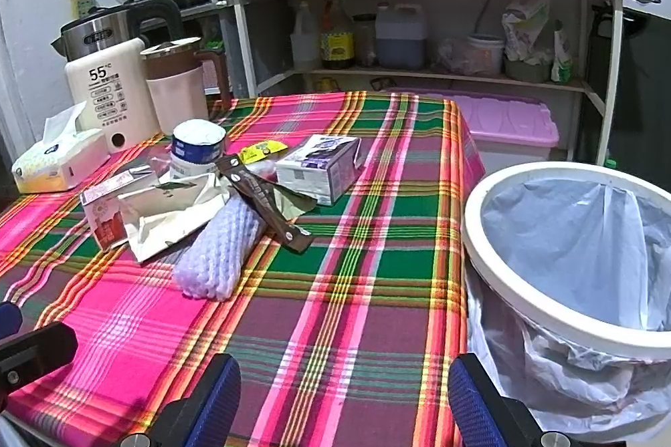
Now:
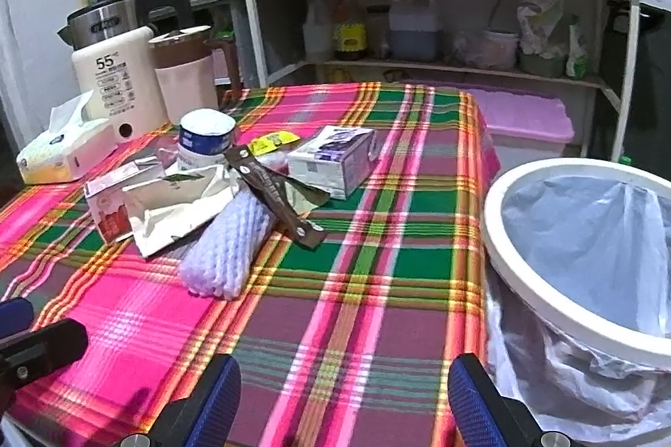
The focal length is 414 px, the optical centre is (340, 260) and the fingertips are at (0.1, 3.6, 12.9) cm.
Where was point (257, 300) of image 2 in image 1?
[248, 301]
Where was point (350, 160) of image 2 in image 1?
[335, 168]
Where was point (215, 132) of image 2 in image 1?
[206, 142]
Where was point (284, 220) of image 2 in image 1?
[273, 225]
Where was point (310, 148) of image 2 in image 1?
[297, 157]
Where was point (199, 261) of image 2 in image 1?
[193, 265]
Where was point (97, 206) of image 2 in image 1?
[93, 214]
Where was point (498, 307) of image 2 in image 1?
[479, 305]
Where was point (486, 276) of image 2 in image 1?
[466, 276]
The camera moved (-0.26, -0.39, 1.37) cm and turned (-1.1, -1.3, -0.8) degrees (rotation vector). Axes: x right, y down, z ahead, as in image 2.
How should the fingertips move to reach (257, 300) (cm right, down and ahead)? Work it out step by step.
Same point in image 1: (248, 301)
Lens distortion: small
With the camera's turn undone = (248, 301) rotated by (1.1, 1.3, 0.8) degrees = (257, 292)
Parallax in y = 292 - 300 = -8 px, too small to triangulate
Depth ≈ 24.5 cm
Right of the camera = (x - centre x) × depth / focal length = (257 - 340) × 24.5 / 414 = -4.9 cm
Down from the camera = (y - centre y) × depth / focal length = (300 - 260) × 24.5 / 414 = 2.4 cm
Offset = (right, down, depth) - fingertips = (-4.9, 2.4, 24.5) - (0.1, 3.6, 12.9) = (-5.0, -1.2, 11.6) cm
Between the fingers? no
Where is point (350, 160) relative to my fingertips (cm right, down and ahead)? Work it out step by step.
Same point in image 1: (335, 168)
Lens distortion: small
With the camera's turn undone = (335, 168) rotated by (1.1, 1.3, 0.8) degrees = (346, 160)
Parallax in x = 346 - 350 = -4 px, too small to triangulate
Depth ≈ 31.4 cm
Right of the camera = (x - centre x) × depth / focal length = (350 - 340) × 31.4 / 414 = 0.8 cm
Down from the camera = (y - centre y) × depth / focal length = (160 - 260) × 31.4 / 414 = -7.6 cm
Offset = (right, down, depth) - fingertips = (0.8, -7.6, 31.4) - (0.1, 3.6, 12.9) = (0.7, -11.2, 18.5) cm
Between the fingers? no
